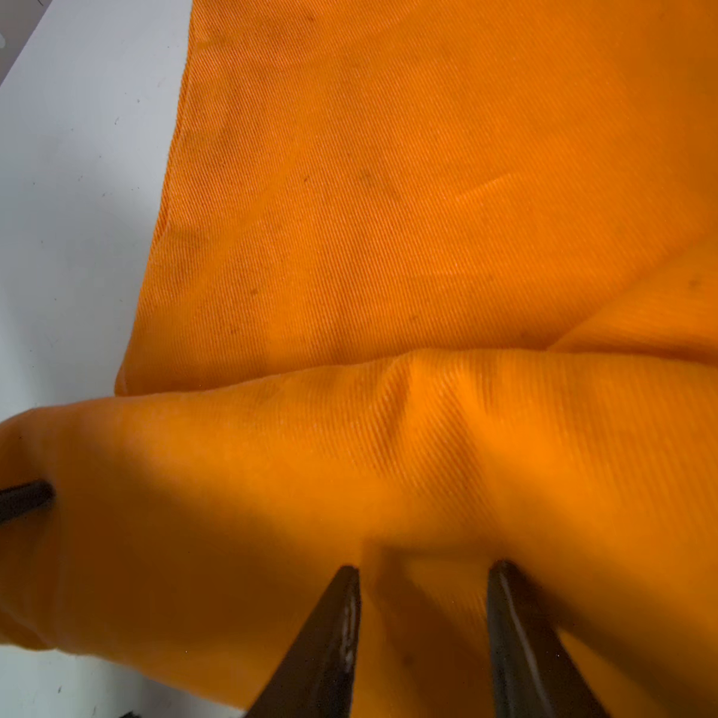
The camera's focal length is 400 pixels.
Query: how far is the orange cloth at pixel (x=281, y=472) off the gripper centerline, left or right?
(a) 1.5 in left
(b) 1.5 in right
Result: (a)
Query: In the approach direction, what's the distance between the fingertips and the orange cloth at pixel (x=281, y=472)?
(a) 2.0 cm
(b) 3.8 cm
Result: (a)
